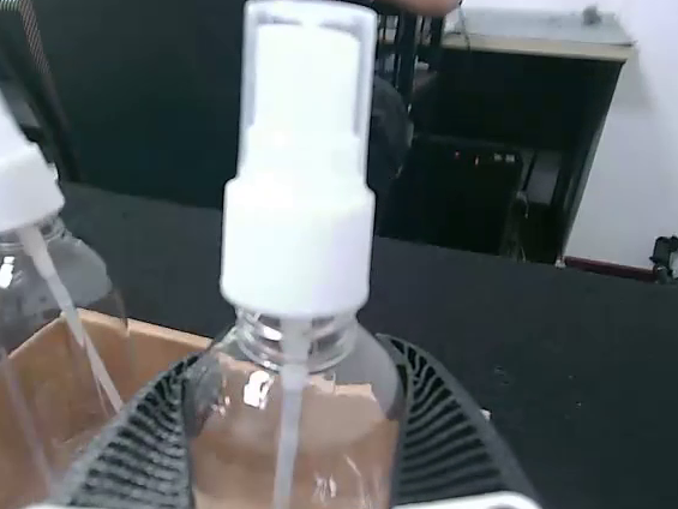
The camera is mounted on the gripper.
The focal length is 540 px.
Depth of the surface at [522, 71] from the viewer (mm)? Roughly 1604 mm from the viewpoint.
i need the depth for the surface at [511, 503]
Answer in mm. That's 78 mm.
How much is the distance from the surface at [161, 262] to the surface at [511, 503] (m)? About 0.27 m apart.
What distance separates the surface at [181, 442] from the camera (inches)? The depth is 4 in.
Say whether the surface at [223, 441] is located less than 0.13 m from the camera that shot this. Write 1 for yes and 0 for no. 1
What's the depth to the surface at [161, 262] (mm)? Looks like 309 mm.
